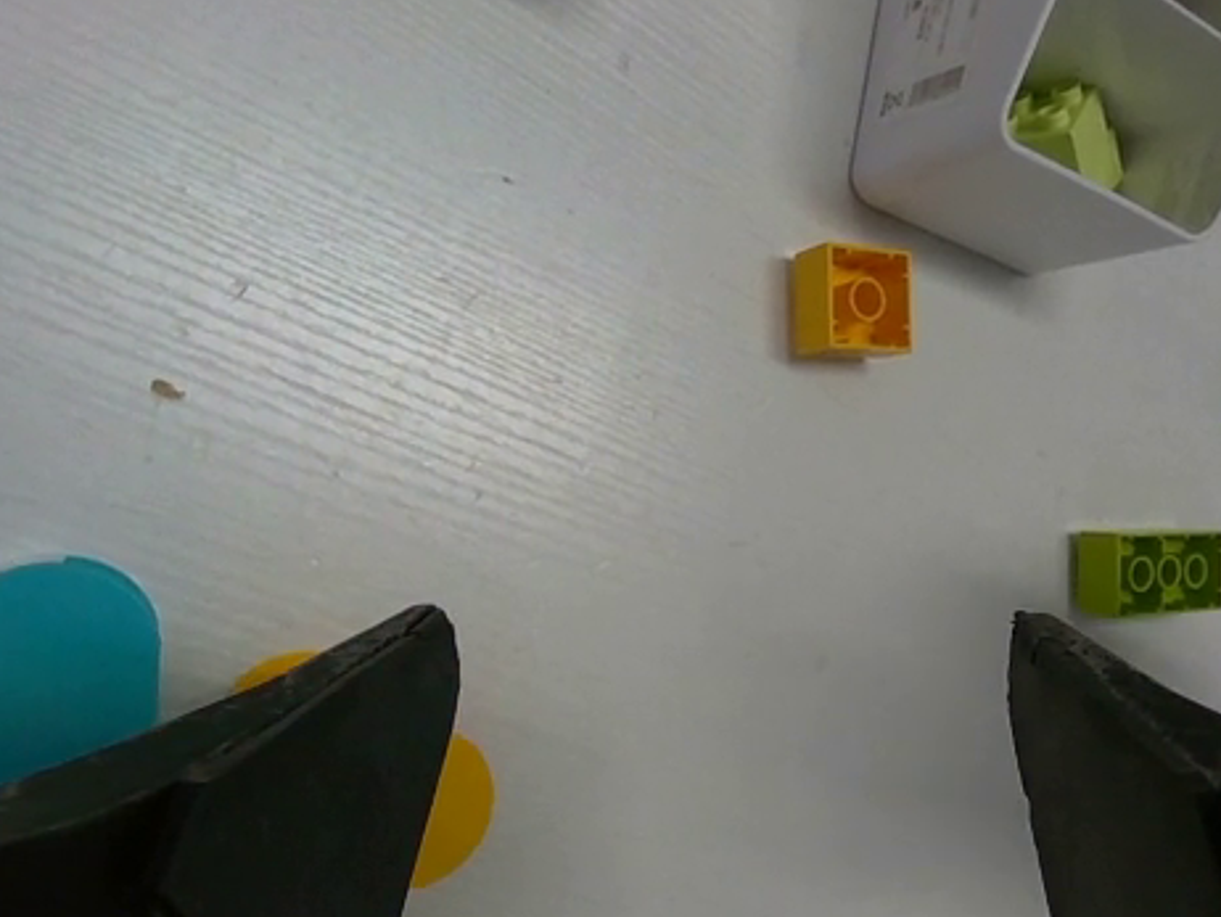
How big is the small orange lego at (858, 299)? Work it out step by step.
Physical size ≈ 3.7 cm
Edges: (794, 299), (910, 299)
Apparent size = 910 - 794 = 116 px
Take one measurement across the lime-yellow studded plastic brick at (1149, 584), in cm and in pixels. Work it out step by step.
Physical size ≈ 3.1 cm
Edges: (1149, 532), (1149, 614)
Apparent size = 614 - 532 = 82 px
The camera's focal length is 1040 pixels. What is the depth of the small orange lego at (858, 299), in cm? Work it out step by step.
Distance from the camera = focal length · physical size / apparent size = 1040 · 3.7 / 116 = 33.2 cm
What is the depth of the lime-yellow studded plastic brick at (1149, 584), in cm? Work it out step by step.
Distance from the camera = focal length · physical size / apparent size = 1040 · 3.1 / 82 = 39.3 cm
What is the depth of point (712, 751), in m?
0.317
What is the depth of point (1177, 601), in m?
0.402
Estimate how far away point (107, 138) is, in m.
0.233
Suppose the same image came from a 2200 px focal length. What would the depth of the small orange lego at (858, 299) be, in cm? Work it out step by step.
Distance from the camera = focal length · physical size / apparent size = 2200 · 3.7 / 116 = 70.2 cm
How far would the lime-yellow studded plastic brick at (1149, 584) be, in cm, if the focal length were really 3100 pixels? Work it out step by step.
Distance from the camera = focal length · physical size / apparent size = 3100 · 3.1 / 82 = 117.2 cm
